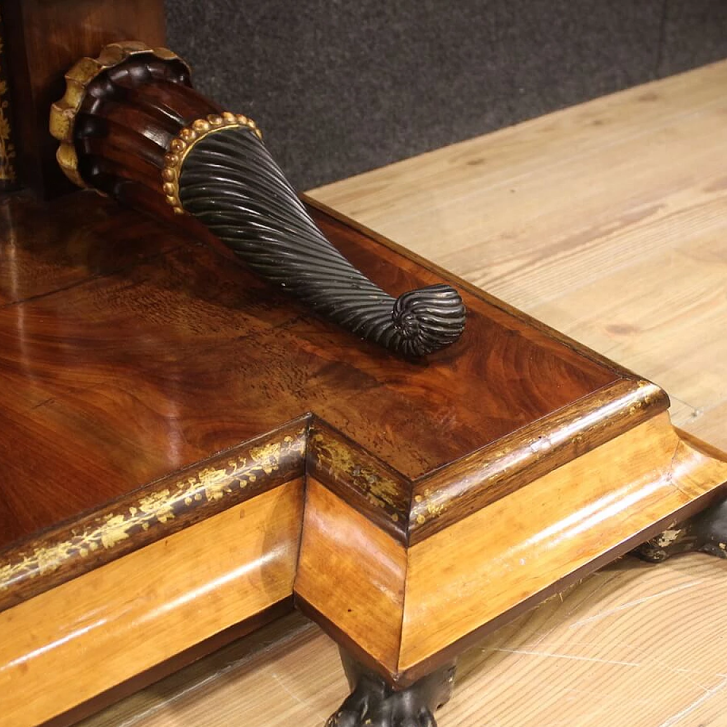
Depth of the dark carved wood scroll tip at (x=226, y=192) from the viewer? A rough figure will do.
151 cm from the camera.

